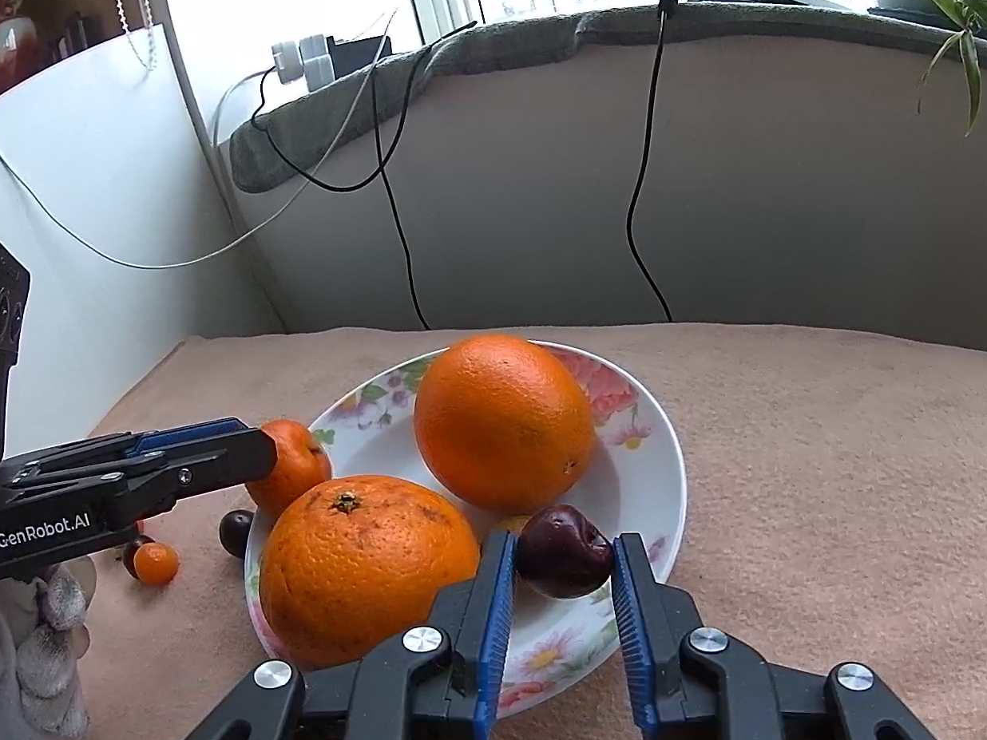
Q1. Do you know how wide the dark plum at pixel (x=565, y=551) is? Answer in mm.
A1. 24 millimeters

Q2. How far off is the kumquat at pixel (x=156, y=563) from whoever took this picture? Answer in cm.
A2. 19.7 centimeters

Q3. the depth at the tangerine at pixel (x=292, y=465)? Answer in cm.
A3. 17.3 centimeters

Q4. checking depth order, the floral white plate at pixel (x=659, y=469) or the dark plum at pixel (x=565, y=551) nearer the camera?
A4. the dark plum

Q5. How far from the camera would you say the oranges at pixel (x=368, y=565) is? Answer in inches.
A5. 4.7 inches

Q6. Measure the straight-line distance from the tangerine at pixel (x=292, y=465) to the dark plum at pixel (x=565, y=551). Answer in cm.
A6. 12.4 centimeters

